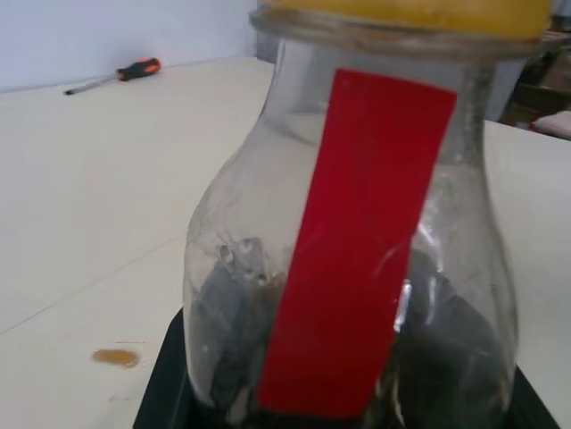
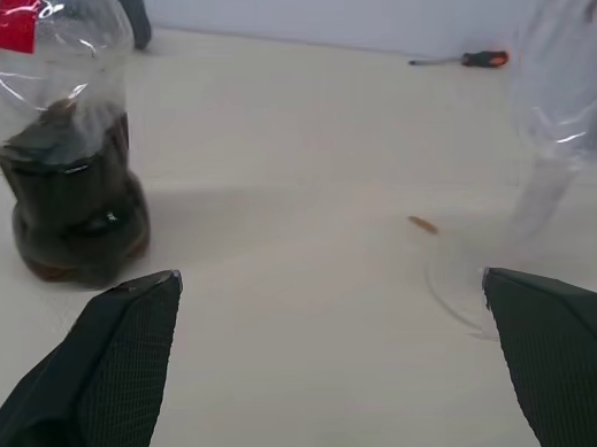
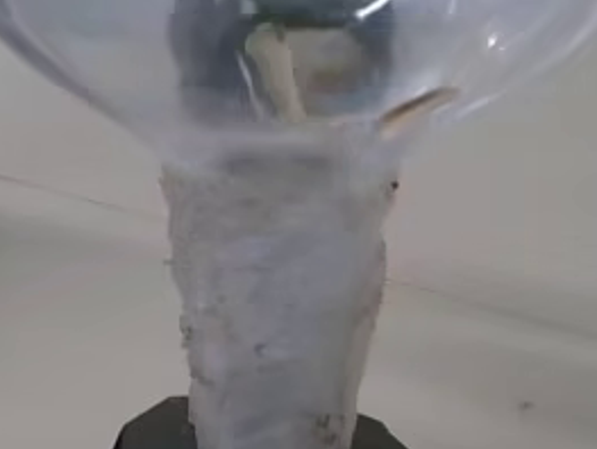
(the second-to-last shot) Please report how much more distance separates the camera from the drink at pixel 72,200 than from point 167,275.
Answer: ~9.1 cm
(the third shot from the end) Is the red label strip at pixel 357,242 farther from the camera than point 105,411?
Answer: no
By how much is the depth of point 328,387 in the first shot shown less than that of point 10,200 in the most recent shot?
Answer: 20.9 cm
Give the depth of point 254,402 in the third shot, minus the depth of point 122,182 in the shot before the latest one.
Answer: -14.4 cm
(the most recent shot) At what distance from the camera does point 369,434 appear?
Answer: ~8.0 cm
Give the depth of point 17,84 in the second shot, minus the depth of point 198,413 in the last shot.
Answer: 9.5 cm
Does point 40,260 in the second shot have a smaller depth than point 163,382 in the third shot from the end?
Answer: no
